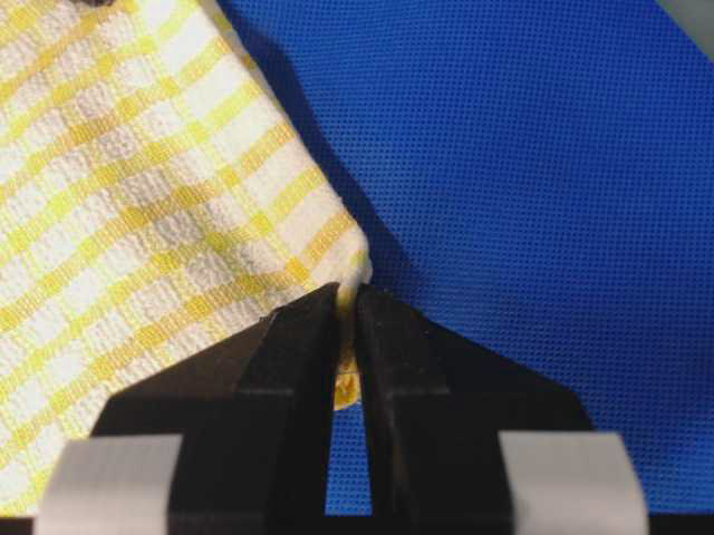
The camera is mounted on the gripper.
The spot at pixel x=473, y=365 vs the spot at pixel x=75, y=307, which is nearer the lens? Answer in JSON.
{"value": "spot at pixel x=473, y=365"}
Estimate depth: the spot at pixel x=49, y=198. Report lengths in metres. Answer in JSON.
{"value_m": 0.181}
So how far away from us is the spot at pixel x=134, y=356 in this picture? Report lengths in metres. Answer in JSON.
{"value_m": 0.176}
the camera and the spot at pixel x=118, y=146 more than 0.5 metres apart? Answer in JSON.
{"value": false}
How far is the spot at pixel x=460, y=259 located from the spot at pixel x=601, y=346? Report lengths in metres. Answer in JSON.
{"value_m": 0.039}
